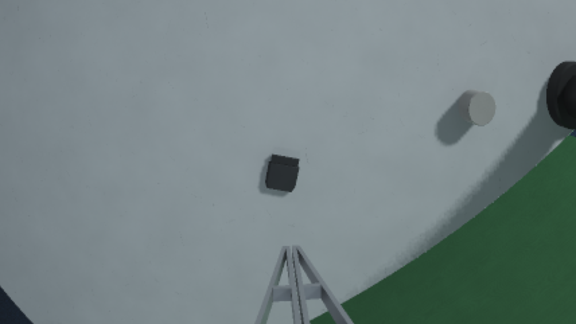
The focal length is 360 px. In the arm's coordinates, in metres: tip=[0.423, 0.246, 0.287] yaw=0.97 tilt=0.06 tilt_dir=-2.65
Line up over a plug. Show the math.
Plug: pixel (281, 172)
Spot straight below the gripper: (284, 133)
Gap right in the image ≈ -0.004 m
Gap up in the image ≈ -0.042 m
Image right, in the arm's axes = (cos(yaw), sin(yaw)) = (cos(0.97), sin(0.97)) = (0.565, 0.825)
Image up, in the arm's axes = (-sin(yaw), cos(yaw)) = (-0.825, 0.565)
Move = gap right × image right + gap up × image up = -0.004 × (0.565, 0.825) + (-0.042) × (-0.825, 0.565) = (0.032, -0.027) m
New position = tip + move = (0.423, 0.246) + (0.032, -0.027) = (0.455, 0.219) m
Length of the move = √(0.032² + (-0.027)²) = 0.042 m
Lined up to begin with (within 0.02 m)? 0.042 ≥ 0.02, so no
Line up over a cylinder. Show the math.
Cylinder: pixel (477, 106)
Spot straight below the gripper: (284, 133)
Gap right in the image ≈ 0.215 m
Gap up in the image ≈ 0.028 m
Image right, in the arm's axes = (cos(yaw), sin(yaw)) = (cos(0.97), sin(0.97)) = (0.565, 0.825)
Image up, in the arm's axes = (-sin(yaw), cos(yaw)) = (-0.825, 0.565)
Move = gap right × image right + gap up × image up = 0.215 × (0.565, 0.825) + 0.028 × (-0.825, 0.565) = (0.098, 0.193) m
New position = tip + move = (0.423, 0.246) + (0.098, 0.193) = (0.521, 0.439) m
Length of the move = √(0.098² + 0.193²) = 0.216 m
Lined up to begin with (within 0.02 m)? 0.216 ≥ 0.02, so no
